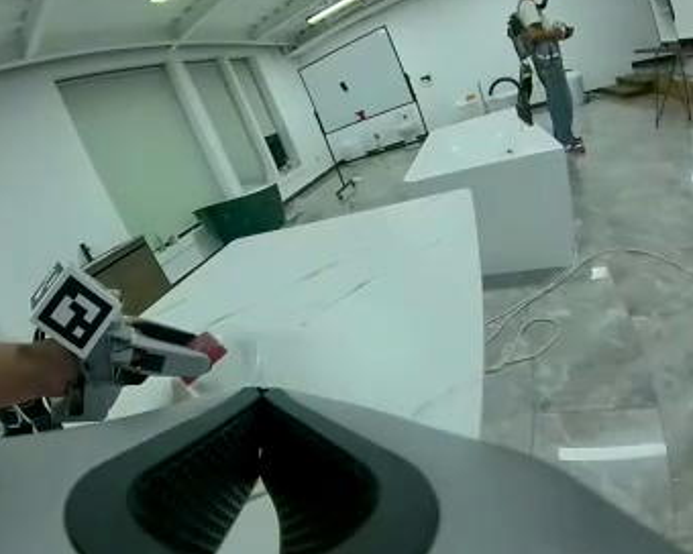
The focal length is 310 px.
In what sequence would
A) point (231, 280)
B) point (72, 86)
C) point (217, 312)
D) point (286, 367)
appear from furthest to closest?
point (72, 86) → point (231, 280) → point (217, 312) → point (286, 367)

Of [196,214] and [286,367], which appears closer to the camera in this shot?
[286,367]

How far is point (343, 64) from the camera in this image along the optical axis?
3270 mm

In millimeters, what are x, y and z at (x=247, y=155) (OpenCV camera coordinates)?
(-1454, -1843, 4254)

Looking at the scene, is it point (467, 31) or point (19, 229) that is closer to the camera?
point (19, 229)

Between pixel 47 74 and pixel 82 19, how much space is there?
0.67 meters

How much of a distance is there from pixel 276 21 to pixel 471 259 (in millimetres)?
5364

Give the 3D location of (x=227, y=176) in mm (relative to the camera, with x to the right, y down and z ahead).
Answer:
(-1585, -1369, 3793)

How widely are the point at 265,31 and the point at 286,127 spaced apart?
1666 millimetres

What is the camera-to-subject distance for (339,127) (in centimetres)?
377.1

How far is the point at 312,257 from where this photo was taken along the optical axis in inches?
24.69

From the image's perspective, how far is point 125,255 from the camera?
2.14 meters

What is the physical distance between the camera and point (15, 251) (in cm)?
165.7

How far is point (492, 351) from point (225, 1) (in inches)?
163.13

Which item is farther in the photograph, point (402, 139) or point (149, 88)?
point (402, 139)

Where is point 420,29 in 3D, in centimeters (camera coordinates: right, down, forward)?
(146.4, -408.1, 433.0)

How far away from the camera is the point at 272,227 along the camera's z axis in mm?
3534

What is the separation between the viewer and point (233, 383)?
349 mm

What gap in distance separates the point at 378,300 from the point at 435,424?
20.2 cm

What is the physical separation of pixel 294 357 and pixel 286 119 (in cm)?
504.7

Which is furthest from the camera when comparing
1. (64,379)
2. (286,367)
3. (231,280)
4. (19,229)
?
(19,229)

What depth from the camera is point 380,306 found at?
0.41 metres

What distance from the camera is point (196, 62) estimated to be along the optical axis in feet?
11.30
